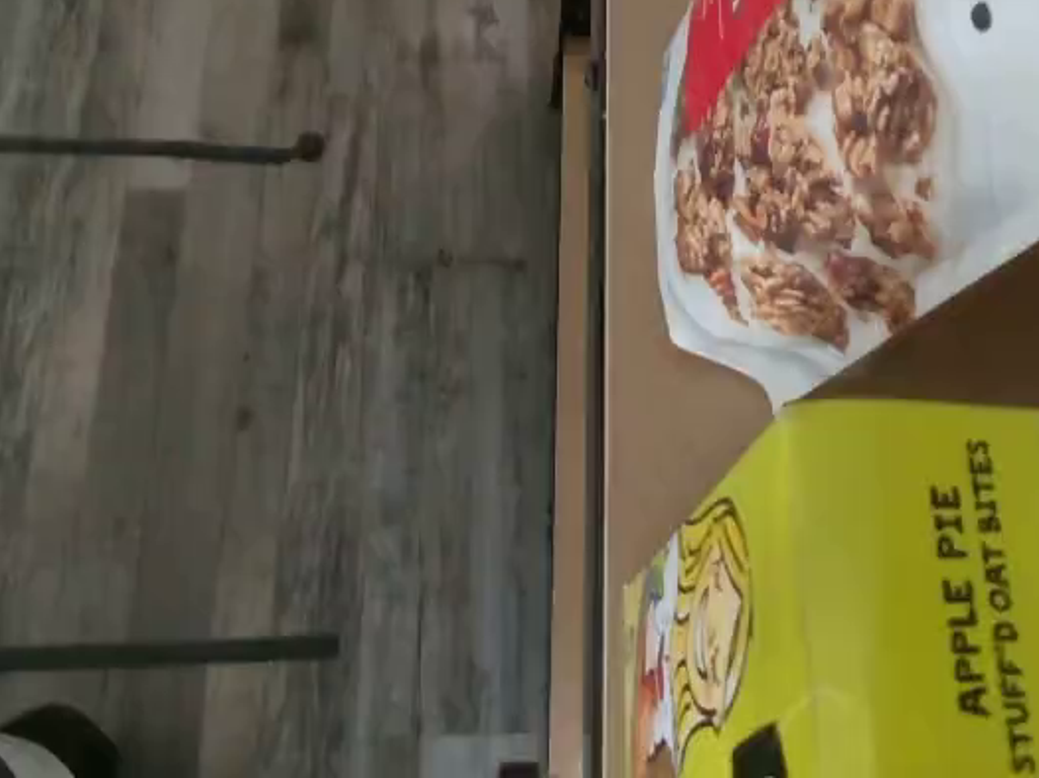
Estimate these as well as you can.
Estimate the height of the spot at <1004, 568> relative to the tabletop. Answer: It's 154 mm up.
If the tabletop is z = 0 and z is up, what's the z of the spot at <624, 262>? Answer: It's 0 mm up.
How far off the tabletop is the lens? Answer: The camera is at 301 mm.
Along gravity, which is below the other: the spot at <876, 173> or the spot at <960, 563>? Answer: It's the spot at <876, 173>.
